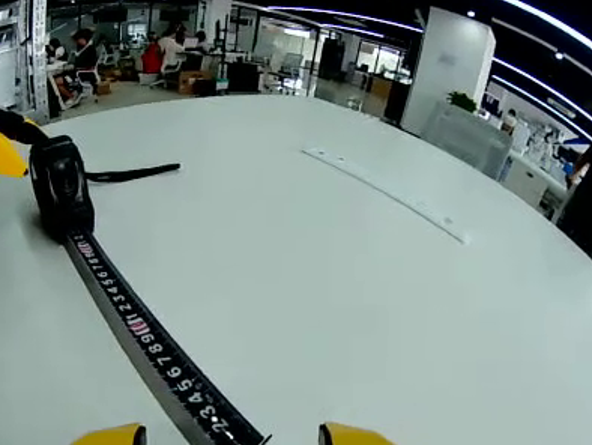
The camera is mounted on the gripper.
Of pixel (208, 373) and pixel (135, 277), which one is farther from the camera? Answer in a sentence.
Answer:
Comparing pixel (208, 373) and pixel (135, 277), the more distant object is pixel (135, 277).
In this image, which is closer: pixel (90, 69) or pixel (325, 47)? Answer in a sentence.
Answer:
Between pixel (90, 69) and pixel (325, 47), the one more in the foreground is pixel (90, 69).
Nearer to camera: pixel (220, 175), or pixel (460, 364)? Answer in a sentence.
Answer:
Between pixel (220, 175) and pixel (460, 364), the one closer to the camera is pixel (460, 364).
